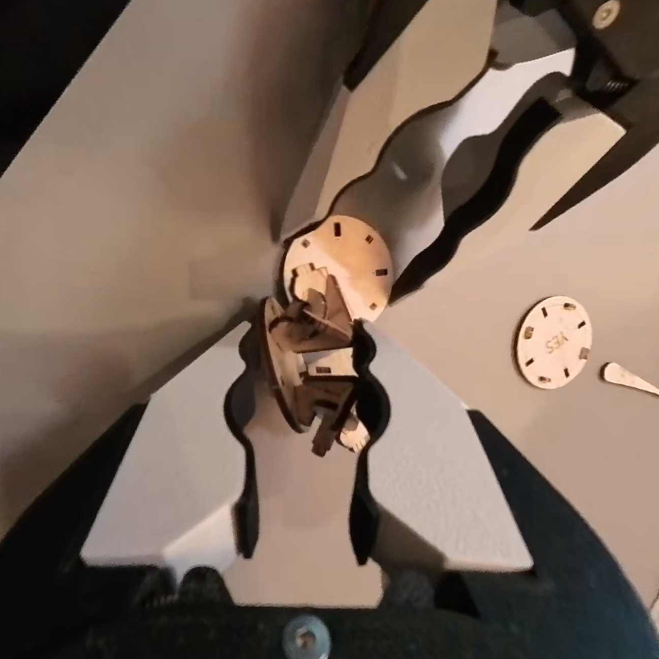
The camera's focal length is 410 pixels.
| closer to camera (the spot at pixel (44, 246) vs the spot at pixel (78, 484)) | spot at pixel (78, 484) |
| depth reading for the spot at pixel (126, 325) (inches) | 6.5 |
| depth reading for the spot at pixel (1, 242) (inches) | 5.8 |
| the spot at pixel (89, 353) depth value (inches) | 6.3 |
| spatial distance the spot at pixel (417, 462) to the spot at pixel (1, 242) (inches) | 6.5 |
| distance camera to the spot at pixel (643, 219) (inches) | 10.2 |
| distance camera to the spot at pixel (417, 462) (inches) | 3.1 |
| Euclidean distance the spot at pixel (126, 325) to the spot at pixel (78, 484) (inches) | 4.2 |
